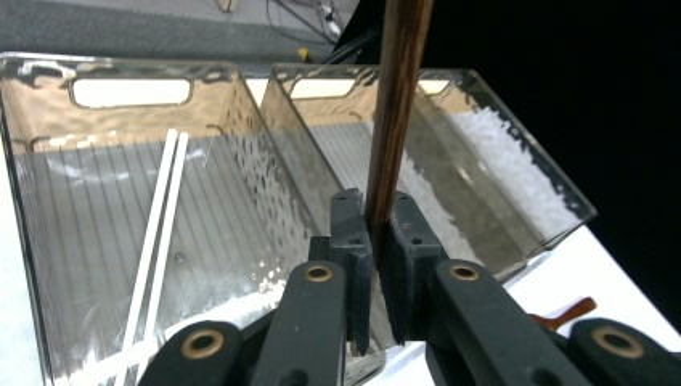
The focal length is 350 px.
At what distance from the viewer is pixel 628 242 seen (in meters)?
0.851

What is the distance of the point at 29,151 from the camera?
25.3 centimetres

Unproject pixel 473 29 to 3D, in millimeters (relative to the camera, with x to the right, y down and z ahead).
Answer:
(403, -496, 1049)

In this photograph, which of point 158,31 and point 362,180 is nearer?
point 362,180

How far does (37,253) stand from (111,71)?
13.9cm

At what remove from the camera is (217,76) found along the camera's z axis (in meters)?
0.292

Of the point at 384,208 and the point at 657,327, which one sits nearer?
the point at 384,208

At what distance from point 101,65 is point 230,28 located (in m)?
1.469

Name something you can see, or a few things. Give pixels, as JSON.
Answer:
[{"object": "dark wooden chopstick", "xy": [399, 113]}]

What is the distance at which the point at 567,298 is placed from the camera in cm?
44.1

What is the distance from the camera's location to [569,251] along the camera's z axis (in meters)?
0.501

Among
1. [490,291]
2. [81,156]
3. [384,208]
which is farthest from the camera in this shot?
[81,156]

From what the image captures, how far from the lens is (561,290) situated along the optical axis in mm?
444

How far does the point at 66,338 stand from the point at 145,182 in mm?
121

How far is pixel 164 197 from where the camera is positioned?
0.910ft

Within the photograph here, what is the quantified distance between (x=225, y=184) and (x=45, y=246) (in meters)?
0.132

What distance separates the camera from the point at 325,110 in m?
0.410

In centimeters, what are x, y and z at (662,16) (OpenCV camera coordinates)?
(66.1, -36.2, 71.3)
